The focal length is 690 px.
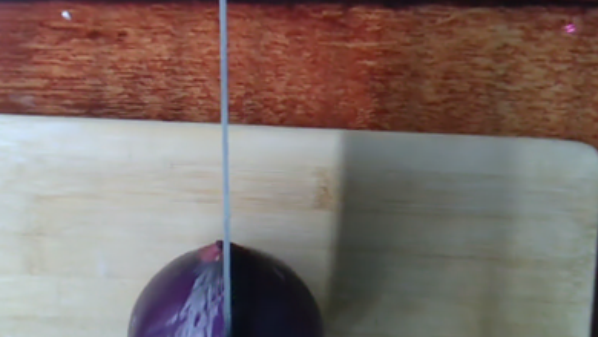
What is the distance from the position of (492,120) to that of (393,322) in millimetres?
112

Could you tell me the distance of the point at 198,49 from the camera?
348 millimetres

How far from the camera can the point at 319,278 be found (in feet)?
1.11

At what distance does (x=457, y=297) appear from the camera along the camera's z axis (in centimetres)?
34.1

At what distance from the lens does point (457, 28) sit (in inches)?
13.88

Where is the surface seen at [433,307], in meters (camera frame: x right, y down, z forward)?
(0.064, 0.067, 0.341)

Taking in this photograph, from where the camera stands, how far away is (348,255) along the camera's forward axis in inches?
13.32

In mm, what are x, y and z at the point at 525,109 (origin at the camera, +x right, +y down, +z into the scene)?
(112, -29, 356)

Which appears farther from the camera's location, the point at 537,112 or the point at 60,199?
the point at 537,112

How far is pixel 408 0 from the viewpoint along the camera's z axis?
1.151 feet

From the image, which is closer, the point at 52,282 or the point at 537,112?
the point at 52,282

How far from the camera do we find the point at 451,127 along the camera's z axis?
1.164ft

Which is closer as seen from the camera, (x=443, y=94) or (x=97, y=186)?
(x=97, y=186)

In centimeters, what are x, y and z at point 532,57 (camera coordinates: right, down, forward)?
(11.5, -5.5, 35.5)

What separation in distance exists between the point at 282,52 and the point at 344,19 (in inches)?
1.37

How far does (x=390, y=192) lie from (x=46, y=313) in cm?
17.9

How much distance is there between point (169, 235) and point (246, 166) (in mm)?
51

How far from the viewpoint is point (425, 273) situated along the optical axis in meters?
0.34

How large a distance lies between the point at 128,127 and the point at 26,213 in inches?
2.59

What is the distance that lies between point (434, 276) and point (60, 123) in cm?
19.6

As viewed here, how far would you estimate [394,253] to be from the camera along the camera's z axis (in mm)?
339
